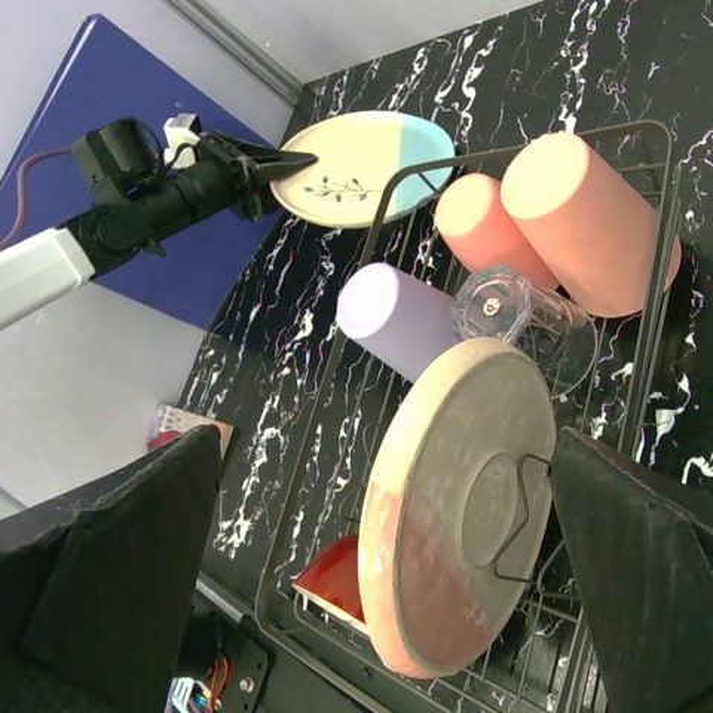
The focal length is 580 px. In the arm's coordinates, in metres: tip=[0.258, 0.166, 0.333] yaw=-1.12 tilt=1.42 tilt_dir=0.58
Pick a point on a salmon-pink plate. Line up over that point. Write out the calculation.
Salmon-pink plate: at (444, 505)
Spot straight below the gripper: (707, 578)
Offset right in the picture ≈ -0.081 m
Offset up in the picture ≈ 0.027 m
Picture right, in the arm's axes = (cos(yaw), sin(yaw)) = (cos(-1.12), sin(-1.12)) = (0.436, -0.900)
Picture up, in the arm's axes = (-sin(yaw), cos(yaw)) = (0.900, 0.436)
Move = offset right × picture right + offset up × picture up = -0.081 × (0.436, -0.900) + 0.027 × (0.900, 0.436) = (-0.011, 0.085) m
Goal = tip + move = (0.258, 0.166) + (-0.011, 0.085) = (0.247, 0.251) m
Distance to move = √((-0.011)² + 0.085²) = 0.086 m
Lined up before the move (within 0.02 m)? 0.086 ≥ 0.02, so no
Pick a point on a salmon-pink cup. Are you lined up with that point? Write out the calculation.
Salmon-pink cup: at (580, 214)
Spot straight below the gripper: (707, 578)
Offset right in the picture ≈ 0.012 m, ignoring height (the point only appears left of the landing spot because of the viewpoint)
Offset up in the picture ≈ 0.192 m
Picture right, in the arm's axes = (cos(yaw), sin(yaw)) = (cos(-1.12), sin(-1.12)) = (0.436, -0.900)
Picture up, in the arm's axes = (-sin(yaw), cos(yaw)) = (0.900, 0.436)
Move = offset right × picture right + offset up × picture up = 0.012 × (0.436, -0.900) + 0.192 × (0.900, 0.436) = (0.178, 0.073) m
Goal = tip + move = (0.258, 0.166) + (0.178, 0.073) = (0.436, 0.239) m
Distance to move = √(0.178² + 0.073²) = 0.192 m
Lined up (within 0.02 m)? 0.192 ≥ 0.02, so no
